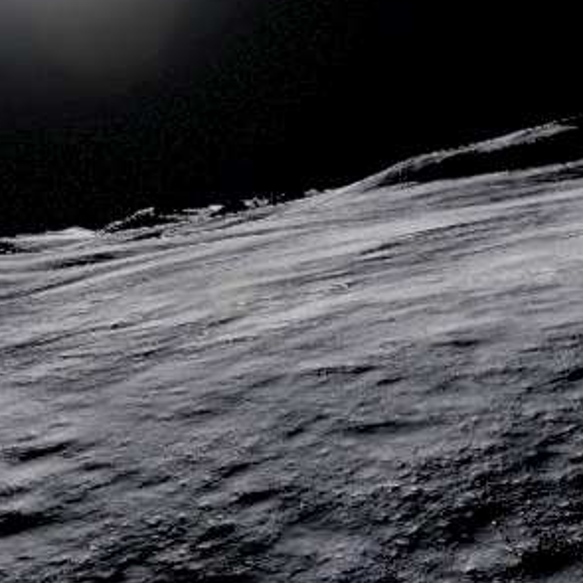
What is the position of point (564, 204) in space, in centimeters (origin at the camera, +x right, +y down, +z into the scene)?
(1617, -476, 3937)

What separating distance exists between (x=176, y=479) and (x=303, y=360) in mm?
5339

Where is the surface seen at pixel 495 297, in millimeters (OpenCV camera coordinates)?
(5227, 275, 16558)

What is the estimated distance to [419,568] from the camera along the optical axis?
21.6ft

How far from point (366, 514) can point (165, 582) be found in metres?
2.68

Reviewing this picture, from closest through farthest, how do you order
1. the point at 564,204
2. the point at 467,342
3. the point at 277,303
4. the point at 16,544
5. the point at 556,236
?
the point at 16,544
the point at 467,342
the point at 277,303
the point at 556,236
the point at 564,204

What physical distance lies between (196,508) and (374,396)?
4.08 meters

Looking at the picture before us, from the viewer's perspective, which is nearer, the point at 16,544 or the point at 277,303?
the point at 16,544

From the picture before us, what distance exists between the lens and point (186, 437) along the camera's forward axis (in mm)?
11602

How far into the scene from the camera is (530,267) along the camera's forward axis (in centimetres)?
1940

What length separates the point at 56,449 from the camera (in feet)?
41.4

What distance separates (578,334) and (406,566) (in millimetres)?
7357

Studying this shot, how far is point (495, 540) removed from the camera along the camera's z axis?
6.75 metres

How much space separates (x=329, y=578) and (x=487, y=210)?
1657 inches

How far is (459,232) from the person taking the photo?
111ft

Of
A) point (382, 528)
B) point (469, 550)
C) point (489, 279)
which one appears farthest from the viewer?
point (489, 279)

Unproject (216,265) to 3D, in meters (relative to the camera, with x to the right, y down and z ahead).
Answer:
(-4.82, -1.32, 41.67)

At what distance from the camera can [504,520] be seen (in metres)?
7.04

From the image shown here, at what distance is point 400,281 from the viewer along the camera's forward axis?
21.7m

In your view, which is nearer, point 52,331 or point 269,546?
point 269,546

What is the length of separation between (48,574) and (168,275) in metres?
34.2

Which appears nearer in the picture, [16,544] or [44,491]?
[16,544]

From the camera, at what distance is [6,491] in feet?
36.3
